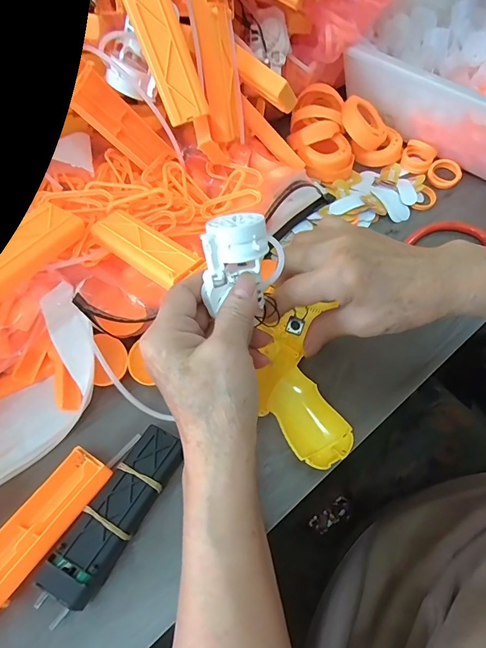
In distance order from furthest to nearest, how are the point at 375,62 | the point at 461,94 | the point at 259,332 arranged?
the point at 375,62
the point at 461,94
the point at 259,332

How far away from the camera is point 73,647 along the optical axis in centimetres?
22.2

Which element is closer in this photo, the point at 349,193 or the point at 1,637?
the point at 1,637

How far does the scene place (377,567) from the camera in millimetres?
266

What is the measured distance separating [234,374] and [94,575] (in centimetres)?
14.7

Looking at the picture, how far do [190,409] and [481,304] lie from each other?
18.7 centimetres

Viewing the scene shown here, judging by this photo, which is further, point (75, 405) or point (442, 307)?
point (75, 405)

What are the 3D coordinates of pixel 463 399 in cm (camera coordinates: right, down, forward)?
(34.9, 12.0, 56.1)

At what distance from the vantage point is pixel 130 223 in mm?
311

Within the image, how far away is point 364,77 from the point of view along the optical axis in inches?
16.73

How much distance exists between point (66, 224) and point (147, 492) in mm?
202

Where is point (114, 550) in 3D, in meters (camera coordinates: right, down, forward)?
(-0.076, 0.138, 0.231)

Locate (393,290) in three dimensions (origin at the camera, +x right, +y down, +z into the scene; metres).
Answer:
(0.091, -0.019, 0.222)

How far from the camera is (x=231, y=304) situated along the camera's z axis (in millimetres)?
224

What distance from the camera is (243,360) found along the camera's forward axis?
0.20 meters

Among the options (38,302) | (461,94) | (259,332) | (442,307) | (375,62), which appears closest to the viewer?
(442,307)

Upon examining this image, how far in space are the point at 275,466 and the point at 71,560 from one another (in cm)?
13.8

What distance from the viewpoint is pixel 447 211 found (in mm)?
398

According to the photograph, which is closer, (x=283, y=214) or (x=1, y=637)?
(x=1, y=637)

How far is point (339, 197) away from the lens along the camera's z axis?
40.7 cm

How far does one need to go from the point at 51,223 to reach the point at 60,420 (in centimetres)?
14.3

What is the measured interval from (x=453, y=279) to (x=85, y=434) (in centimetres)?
27.6

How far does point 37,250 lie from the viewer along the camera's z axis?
289 millimetres
